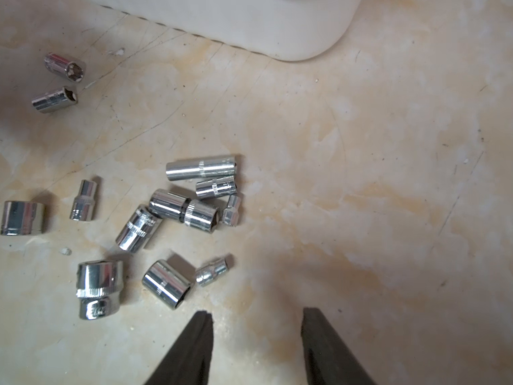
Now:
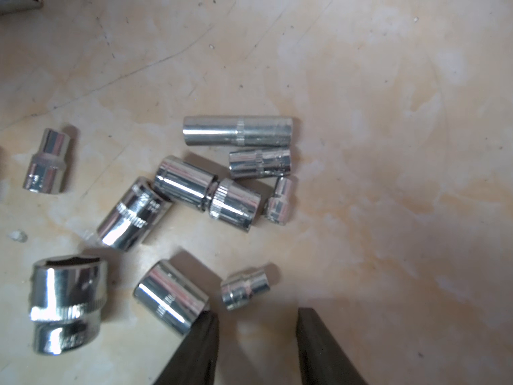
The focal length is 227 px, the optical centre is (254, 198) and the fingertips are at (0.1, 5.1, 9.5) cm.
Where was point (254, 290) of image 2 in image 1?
[217, 272]
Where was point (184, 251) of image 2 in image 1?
[173, 252]
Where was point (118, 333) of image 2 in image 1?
[132, 311]
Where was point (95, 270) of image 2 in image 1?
[115, 265]
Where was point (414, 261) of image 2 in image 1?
[329, 244]
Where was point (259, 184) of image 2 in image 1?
[219, 201]
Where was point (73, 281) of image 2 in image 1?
[101, 272]
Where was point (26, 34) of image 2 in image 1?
[67, 121]
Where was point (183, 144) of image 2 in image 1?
[167, 180]
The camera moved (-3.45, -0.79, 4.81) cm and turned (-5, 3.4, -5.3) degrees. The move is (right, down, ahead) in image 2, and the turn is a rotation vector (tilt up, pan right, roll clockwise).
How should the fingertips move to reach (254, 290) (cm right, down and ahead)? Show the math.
In image 1: (217, 272)
Lens distortion: small
With the camera's turn undone = (217, 272) rotated by (5, -3.4, 5.3) degrees = (198, 247)
Shift in x = 198 - 254 = -56 px
Pixels from centre = 198 - 254 = -56 px
Depth = (focal length * move right - pixels from centre * move ahead) / shift = (227 * (-3.45) - (-56) * 4.81) / (-56) = (-783.15 - (-269.36)) / (-56) = -513.79 / (-56) = 9.2 cm
Right of the camera ~ 0.0 cm
Down from the camera ~ 3.5 cm
Offset = (right, down, depth) - fingertips = (0.0, 3.5, 9.2) - (0.1, 5.1, 9.5) = (-0.1, -1.6, -0.3) cm
If I closed now, would that point be between the fingertips? maybe
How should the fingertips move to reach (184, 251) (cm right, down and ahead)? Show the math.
In image 1: (173, 252)
Lens distortion: small
With the camera's turn undone = (173, 252) rotated by (5, -3.4, 5.3) degrees = (155, 224)
Shift in x = 155 - 184 = -29 px
Pixels from centre = 155 - 254 = -99 px
Depth = (focal length * move right - pixels from centre * move ahead) / shift = (227 * (-3.45) - (-99) * 4.81) / (-29) = (-783.15 - (-476.19)) / (-29) = -306.96 / (-29) = 10.6 cm
Right of the camera ~ -3.3 cm
Down from the camera ~ 2.3 cm
Offset = (right, down, depth) - fingertips = (-3.3, 2.3, 10.6) - (0.1, 5.1, 9.5) = (-3.4, -2.8, 1.1) cm
If I closed now, would that point be between the fingertips? no
